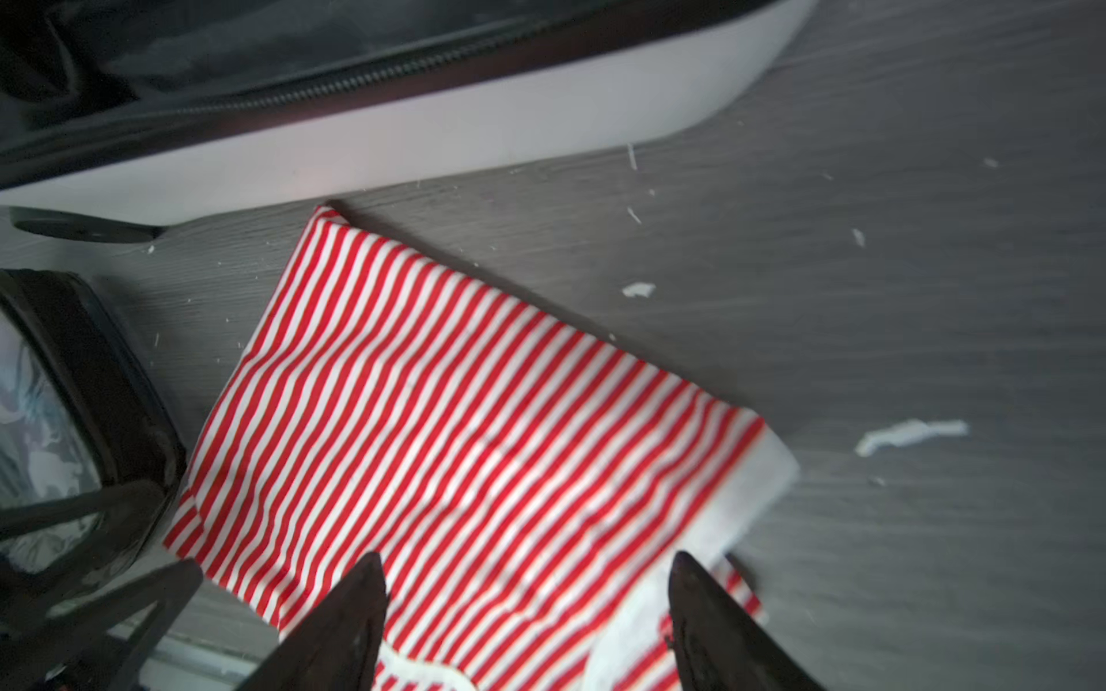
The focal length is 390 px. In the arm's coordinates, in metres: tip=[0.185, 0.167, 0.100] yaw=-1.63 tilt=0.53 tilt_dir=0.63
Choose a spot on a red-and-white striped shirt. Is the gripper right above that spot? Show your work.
Red-and-white striped shirt: at (428, 428)
Spot straight below the gripper: (593, 458)
Error right in the image ≈ -0.081 m
Error up in the image ≈ 0.006 m
Image right, in the arm's axes = (cos(yaw), sin(yaw)) = (cos(-1.63), sin(-1.63)) = (-0.059, -0.998)
Image up, in the arm's axes = (-sin(yaw), cos(yaw)) = (0.998, -0.059)
Move = error right · image right + error up · image up = -0.081 · (-0.059, -0.998) + 0.006 · (0.998, -0.059) = (0.011, 0.080) m
New position = tip + move = (0.185, 0.167) + (0.011, 0.080) = (0.196, 0.247) m
Distance to move = √(0.011² + 0.080²) = 0.081 m
Lined up (within 0.02 m)? 0.081 ≥ 0.02, so no
